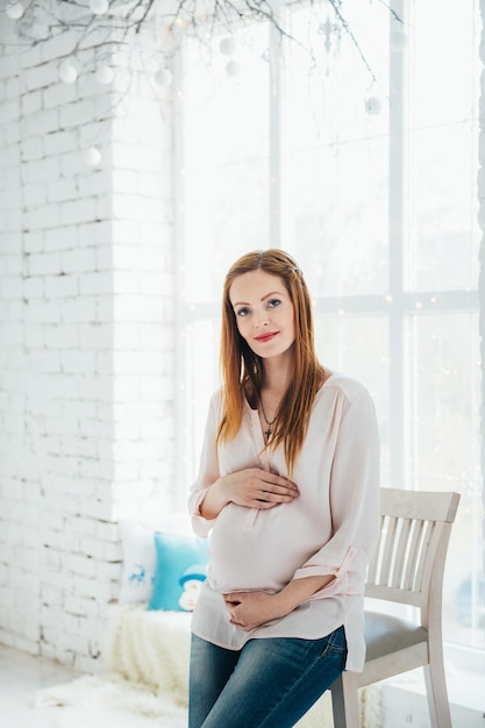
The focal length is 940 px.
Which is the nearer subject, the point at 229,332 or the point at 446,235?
the point at 229,332

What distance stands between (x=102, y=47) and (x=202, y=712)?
261 centimetres

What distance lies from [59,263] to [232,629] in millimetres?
2220

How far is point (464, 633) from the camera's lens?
2.97 metres

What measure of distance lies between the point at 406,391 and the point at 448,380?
0.15m

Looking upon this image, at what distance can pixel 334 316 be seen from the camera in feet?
10.9

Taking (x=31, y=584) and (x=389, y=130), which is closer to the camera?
(x=389, y=130)

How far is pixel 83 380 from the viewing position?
12.4ft

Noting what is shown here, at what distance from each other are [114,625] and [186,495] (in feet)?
1.91

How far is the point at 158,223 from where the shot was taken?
12.6ft

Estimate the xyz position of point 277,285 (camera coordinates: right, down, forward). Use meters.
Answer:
(0.08, -0.17, 2.08)

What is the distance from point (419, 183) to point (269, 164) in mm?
695

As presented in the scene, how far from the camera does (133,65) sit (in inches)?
146

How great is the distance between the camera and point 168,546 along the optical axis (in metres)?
3.56

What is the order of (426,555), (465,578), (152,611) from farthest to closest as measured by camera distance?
(152,611) > (465,578) > (426,555)

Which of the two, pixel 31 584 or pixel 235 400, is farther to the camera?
pixel 31 584

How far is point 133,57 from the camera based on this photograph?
3.70m

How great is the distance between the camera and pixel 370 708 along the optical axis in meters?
2.84

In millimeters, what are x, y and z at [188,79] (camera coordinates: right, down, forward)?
(-217, -1155, 3828)

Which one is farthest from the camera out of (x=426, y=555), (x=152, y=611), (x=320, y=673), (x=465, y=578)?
(x=152, y=611)

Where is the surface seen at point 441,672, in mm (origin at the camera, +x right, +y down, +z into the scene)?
(505, 784, 2393)

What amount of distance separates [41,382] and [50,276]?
45 centimetres

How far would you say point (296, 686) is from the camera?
6.15 feet
